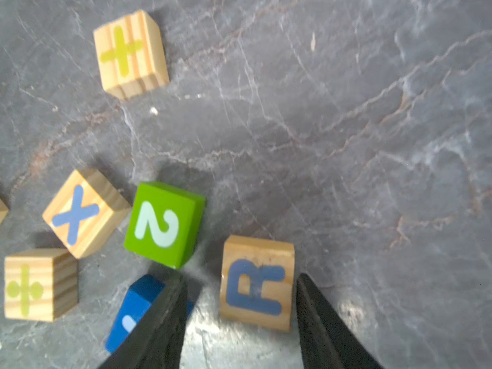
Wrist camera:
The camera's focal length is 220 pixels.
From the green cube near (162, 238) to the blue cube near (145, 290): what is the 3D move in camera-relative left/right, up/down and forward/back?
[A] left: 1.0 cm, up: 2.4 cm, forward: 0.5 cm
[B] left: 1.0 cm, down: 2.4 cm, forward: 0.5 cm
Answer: [B]
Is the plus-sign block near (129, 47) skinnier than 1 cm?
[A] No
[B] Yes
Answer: [A]
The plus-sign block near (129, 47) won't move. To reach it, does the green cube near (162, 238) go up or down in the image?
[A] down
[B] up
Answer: [B]
